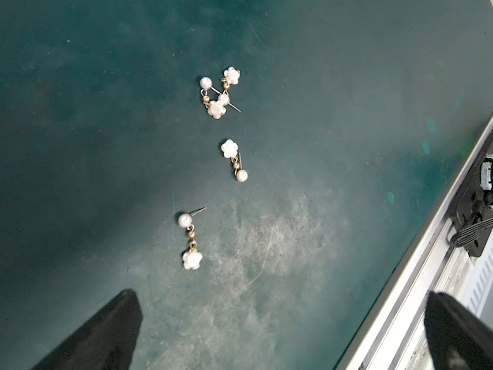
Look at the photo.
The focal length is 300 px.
<question>How far to go forward till I'm level with the pearl earrings near (234,159)? Report lengths in cm.</question>
<answer>approx. 12.0 cm</answer>
<question>Please report the left/right offset of the pearl earrings near (234,159) from the gripper. Report lengths in cm.</question>
<answer>left: 3.6 cm</answer>
